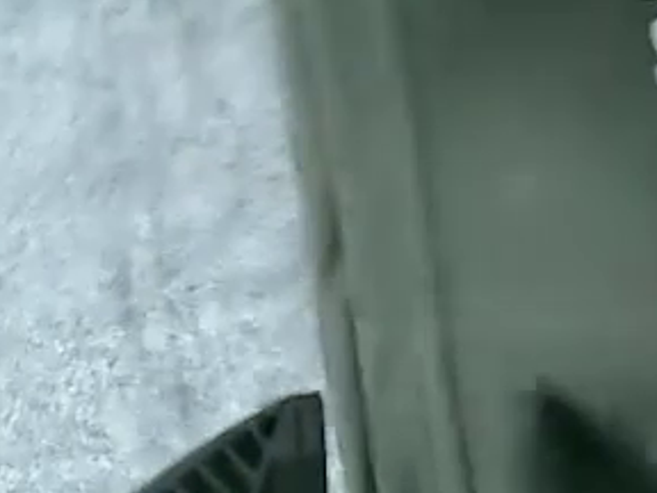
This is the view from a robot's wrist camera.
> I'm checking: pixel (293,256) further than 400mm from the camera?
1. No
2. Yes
1.
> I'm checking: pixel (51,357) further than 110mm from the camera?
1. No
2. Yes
2.
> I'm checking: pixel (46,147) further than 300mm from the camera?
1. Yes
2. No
2.
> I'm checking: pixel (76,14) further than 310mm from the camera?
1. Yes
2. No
2.
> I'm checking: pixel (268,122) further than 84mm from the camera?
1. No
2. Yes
2.
